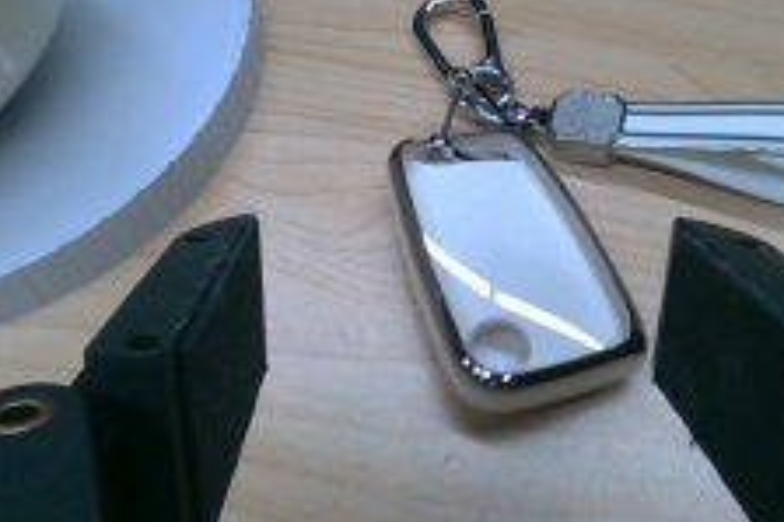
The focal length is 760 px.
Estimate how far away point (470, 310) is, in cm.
15.4
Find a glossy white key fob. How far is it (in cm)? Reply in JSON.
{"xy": [530, 310], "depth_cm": 15.4}
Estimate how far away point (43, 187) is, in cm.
17.5
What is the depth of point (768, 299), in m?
0.08
